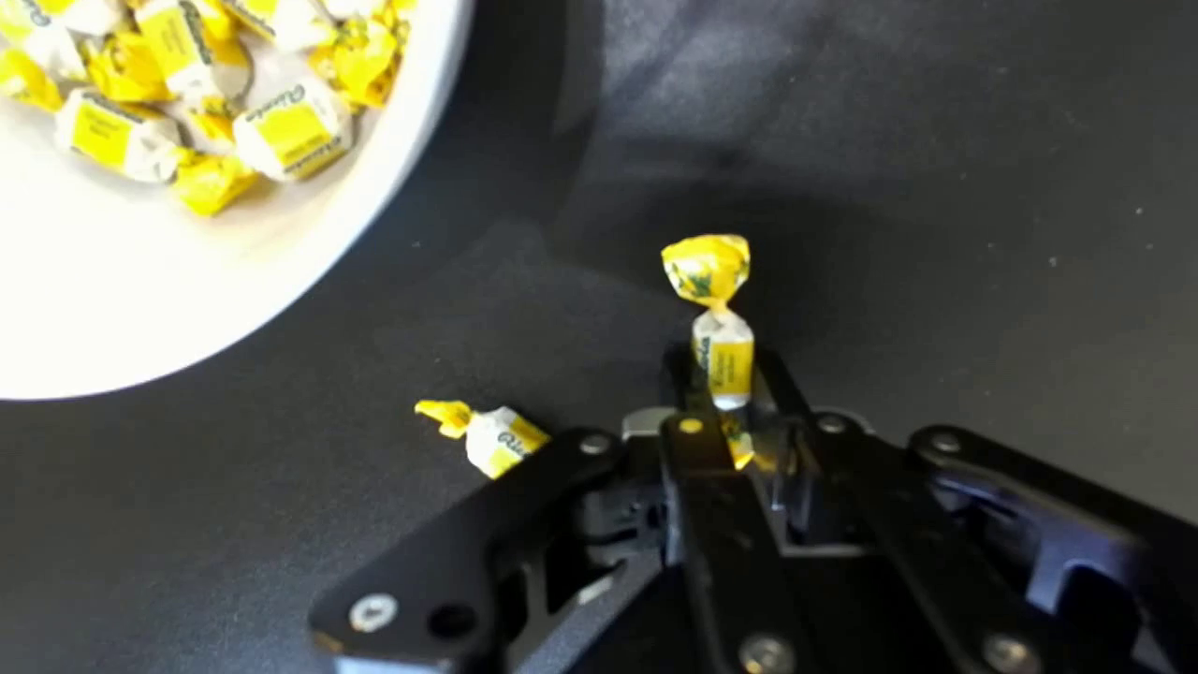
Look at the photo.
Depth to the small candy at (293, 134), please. 147 mm
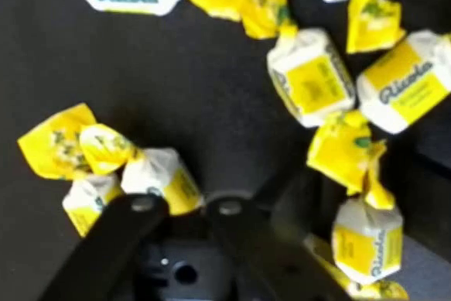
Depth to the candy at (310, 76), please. 135 mm
